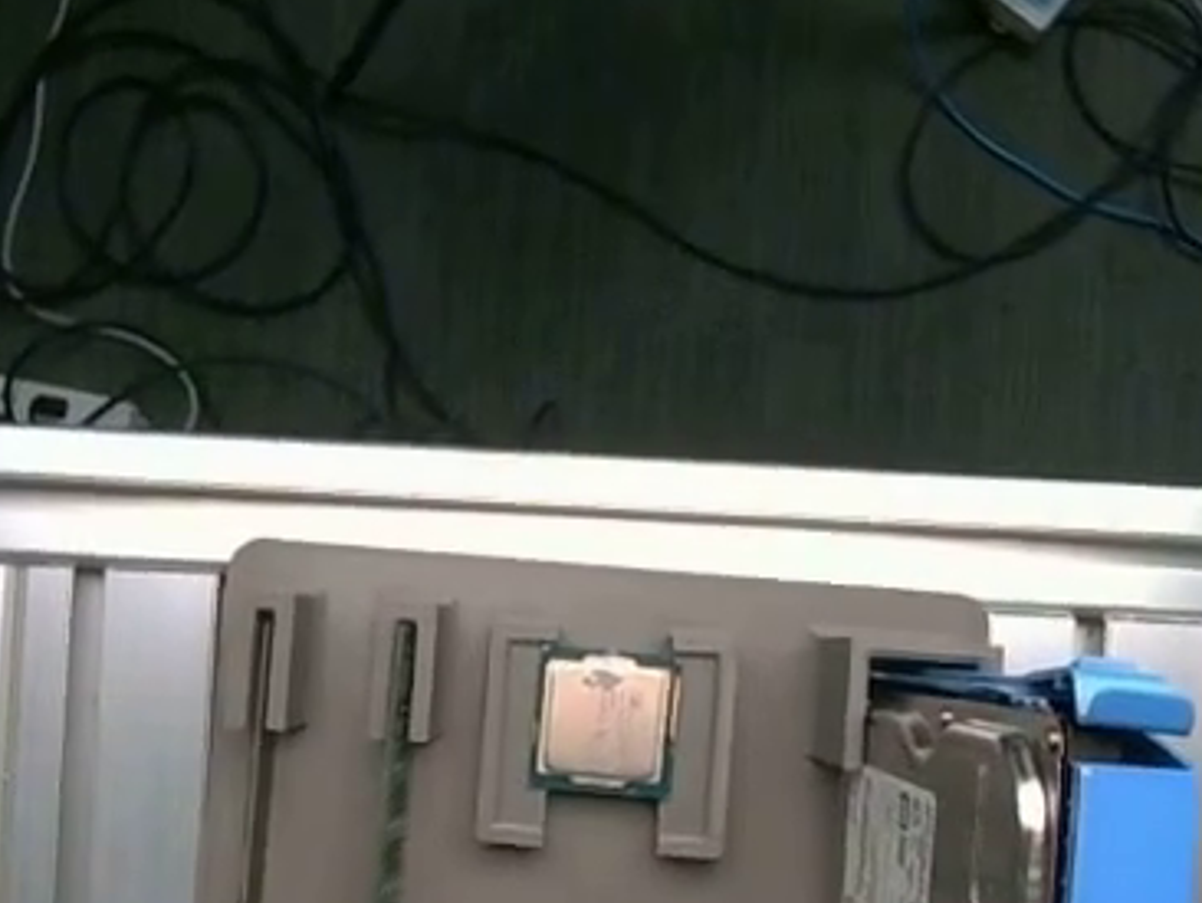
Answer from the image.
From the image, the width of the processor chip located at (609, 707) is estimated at 3.4 centimeters.
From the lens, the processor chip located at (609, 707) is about 33.8 centimeters away.
